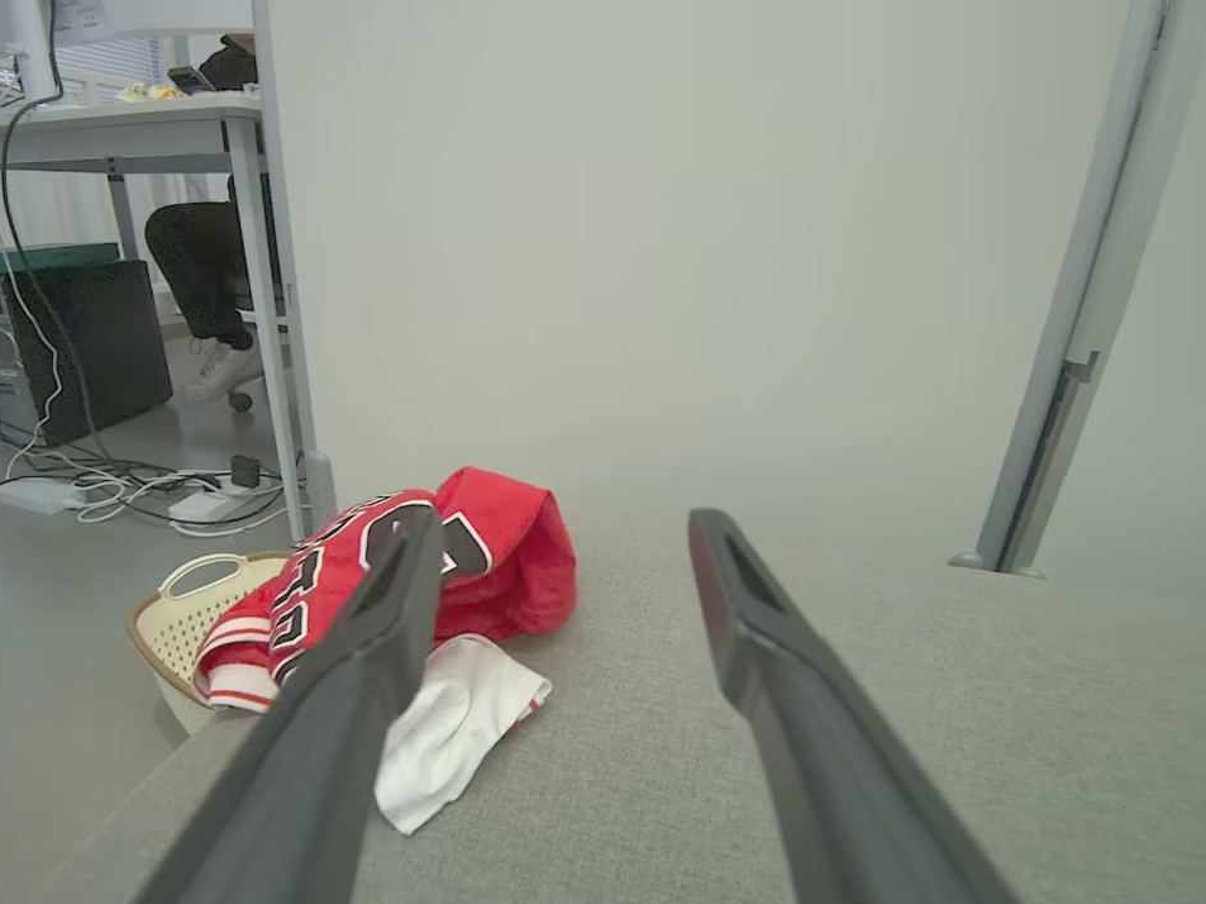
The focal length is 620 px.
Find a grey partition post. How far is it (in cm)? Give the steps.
Position in the image: (1150, 141)
Edge pixels: (1060, 274), (1129, 297)
Size in the image = sqrt((1129 - 1060)**2 + (297 - 274)**2) = 73 px
Physical size ~ 7.2 cm
Distance = focal length * physical size / size in the image = 620 * 7.2 / 73 = 61.2 cm
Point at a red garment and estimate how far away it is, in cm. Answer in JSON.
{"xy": [261, 631], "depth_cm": 31.9}
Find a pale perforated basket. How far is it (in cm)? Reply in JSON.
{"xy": [171, 618], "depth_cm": 78.7}
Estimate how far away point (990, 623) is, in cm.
40.8
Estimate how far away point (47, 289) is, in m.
1.51
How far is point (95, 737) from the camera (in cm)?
78.8
